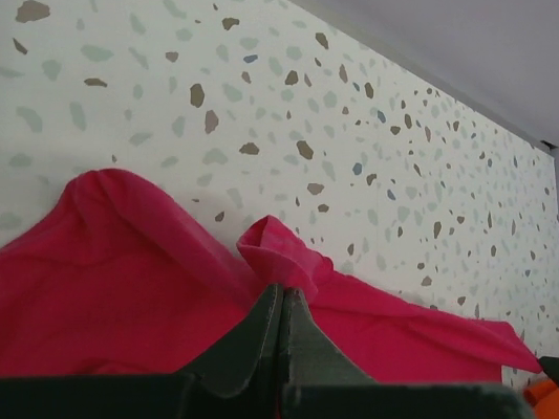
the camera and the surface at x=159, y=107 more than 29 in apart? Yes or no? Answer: no
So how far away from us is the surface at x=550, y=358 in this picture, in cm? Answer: 48.4 cm
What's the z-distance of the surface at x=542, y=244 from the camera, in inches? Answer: 26.5 in
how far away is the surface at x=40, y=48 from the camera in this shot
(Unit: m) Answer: 0.276 m
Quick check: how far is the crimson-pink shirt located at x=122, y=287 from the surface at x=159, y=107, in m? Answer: 0.136 m
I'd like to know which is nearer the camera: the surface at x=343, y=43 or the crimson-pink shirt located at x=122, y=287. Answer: the crimson-pink shirt located at x=122, y=287
